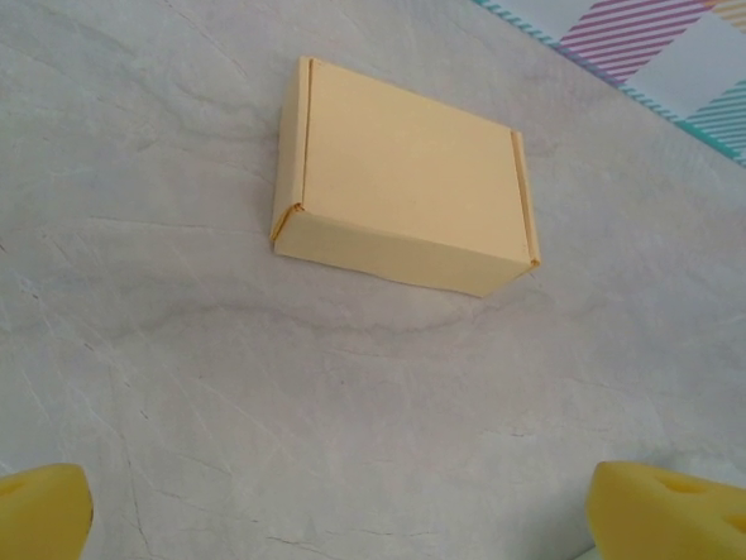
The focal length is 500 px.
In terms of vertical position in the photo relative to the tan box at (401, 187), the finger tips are further down.
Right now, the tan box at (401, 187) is 21 cm from the gripper tips.
